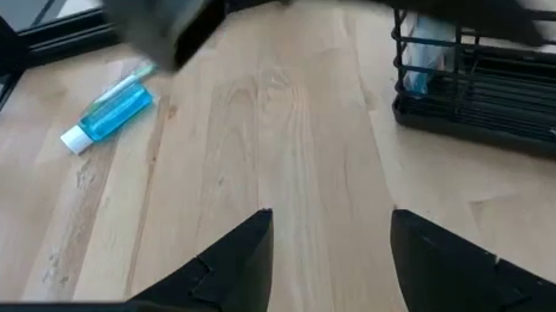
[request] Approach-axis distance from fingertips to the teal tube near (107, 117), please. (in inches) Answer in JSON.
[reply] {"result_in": 10.3}
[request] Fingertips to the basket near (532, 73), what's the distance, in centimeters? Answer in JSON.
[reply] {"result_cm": 24.8}
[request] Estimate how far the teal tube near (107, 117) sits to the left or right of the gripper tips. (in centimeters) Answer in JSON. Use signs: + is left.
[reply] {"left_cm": 19.1}
